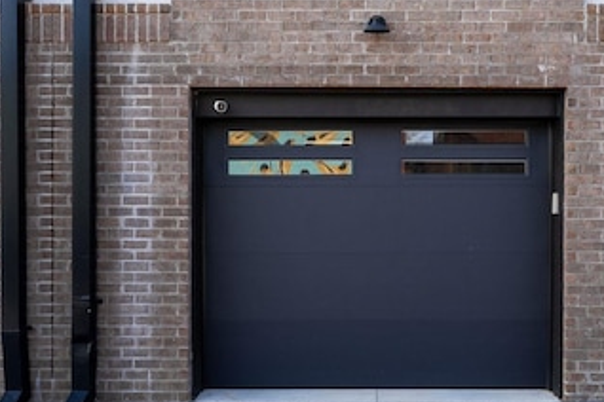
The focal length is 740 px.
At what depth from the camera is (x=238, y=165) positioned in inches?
261

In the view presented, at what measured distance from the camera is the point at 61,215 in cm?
636

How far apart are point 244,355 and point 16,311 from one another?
6.22ft

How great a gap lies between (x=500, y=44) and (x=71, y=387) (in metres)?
4.57

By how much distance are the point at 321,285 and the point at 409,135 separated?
1.54 meters

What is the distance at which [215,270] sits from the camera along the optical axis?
666 centimetres

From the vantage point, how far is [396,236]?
257 inches

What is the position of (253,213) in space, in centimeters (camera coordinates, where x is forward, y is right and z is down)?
(663, -42, 11)

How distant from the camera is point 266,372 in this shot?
261 inches

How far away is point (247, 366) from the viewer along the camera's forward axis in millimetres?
6639

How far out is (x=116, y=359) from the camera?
6316mm

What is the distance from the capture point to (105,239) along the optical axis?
633 centimetres

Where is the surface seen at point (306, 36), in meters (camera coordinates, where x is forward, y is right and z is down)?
(6.24, 0.05, -1.37)

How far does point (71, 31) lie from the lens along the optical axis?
21.1 ft

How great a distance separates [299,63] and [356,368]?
2709 millimetres

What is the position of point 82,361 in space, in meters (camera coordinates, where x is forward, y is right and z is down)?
(6.17, -1.76, 1.30)

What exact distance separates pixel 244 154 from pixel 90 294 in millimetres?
1737

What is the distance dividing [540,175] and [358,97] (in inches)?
68.8
